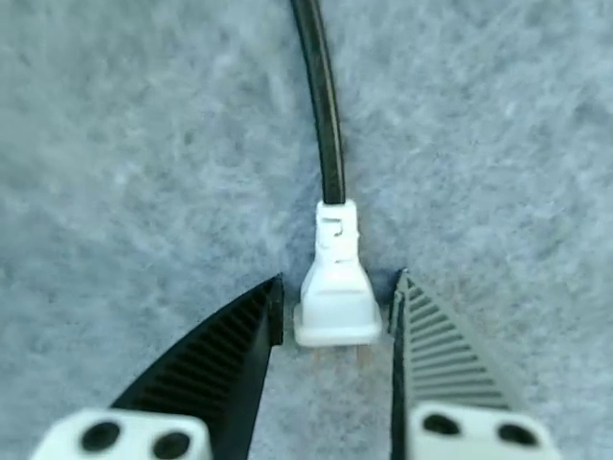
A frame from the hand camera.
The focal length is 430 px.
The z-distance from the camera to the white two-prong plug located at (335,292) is 0.109 m.
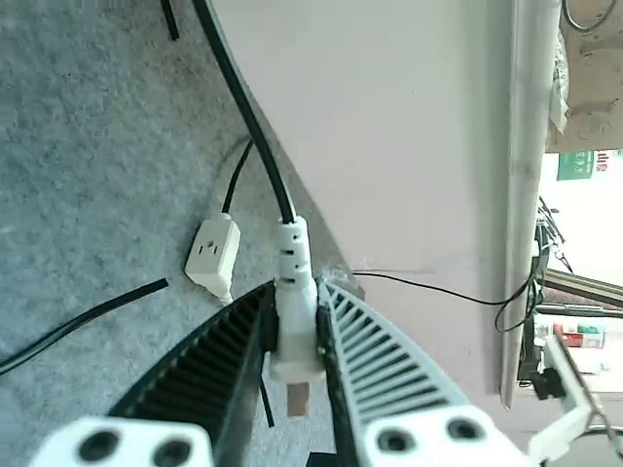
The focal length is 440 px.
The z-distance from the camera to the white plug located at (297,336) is 0.120 m.
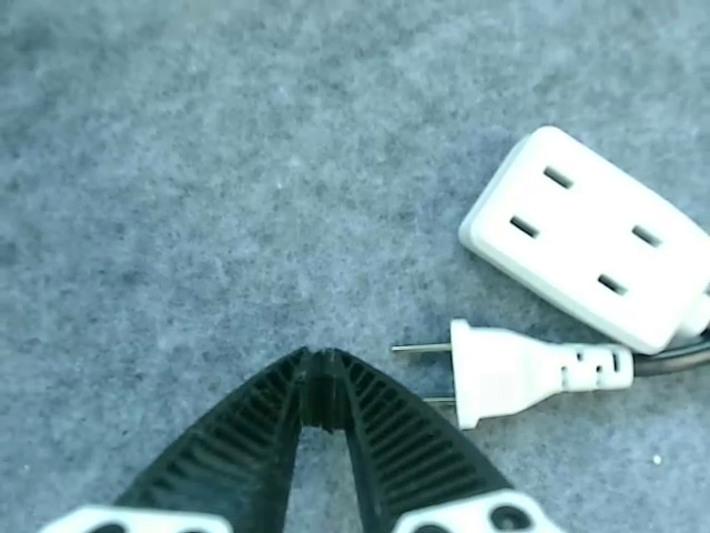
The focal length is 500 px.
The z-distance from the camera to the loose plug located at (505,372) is 0.109 m.
